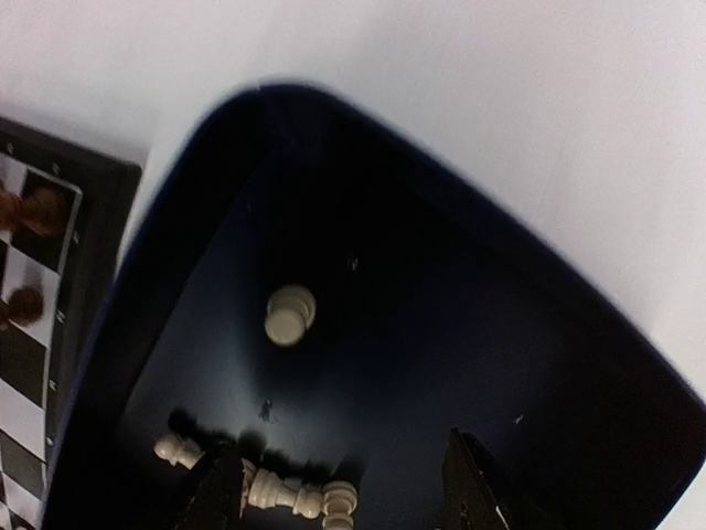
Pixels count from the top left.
Of the two, point (18, 254) and point (399, 149), which is closest to the camera? Reply in plain English.
Of the two, point (18, 254) and point (399, 149), the one nearest the camera is point (399, 149).

Give me the range from the camera to point (414, 251). Round it. Reply in plain English.
Point (414, 251) is at a depth of 5 inches.

How far would I have to move to get from point (129, 375) to point (57, 477) in a straight line? Round it. Reply in plain English.
A string stretched from point (129, 375) to point (57, 477) would measure 2 inches.

Given 10 inches, is point (199, 106) nearer the camera than that?
yes

From where this photo was taken, how far away is point (57, 477)? Round it. Reply in plain English.
The range from the camera to point (57, 477) is 3 inches.

Quick check: how far is point (18, 254) from point (456, 81)? Round it. Reply in plain English.
In the real scene, point (18, 254) and point (456, 81) are separated by 7 inches, point to point.

